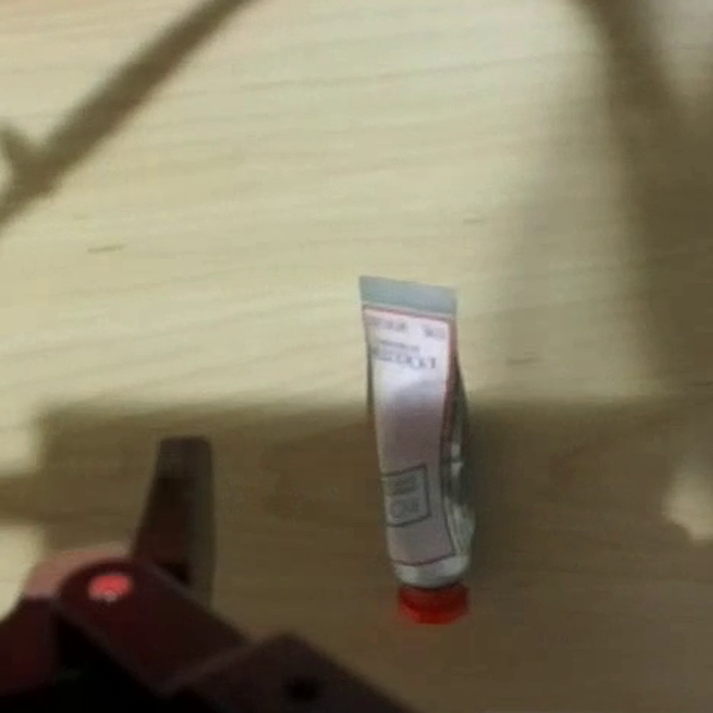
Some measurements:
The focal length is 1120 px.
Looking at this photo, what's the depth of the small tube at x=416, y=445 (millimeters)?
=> 245 mm
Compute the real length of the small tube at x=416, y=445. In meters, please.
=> 0.082 m
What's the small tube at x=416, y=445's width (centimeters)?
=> 2.1 cm
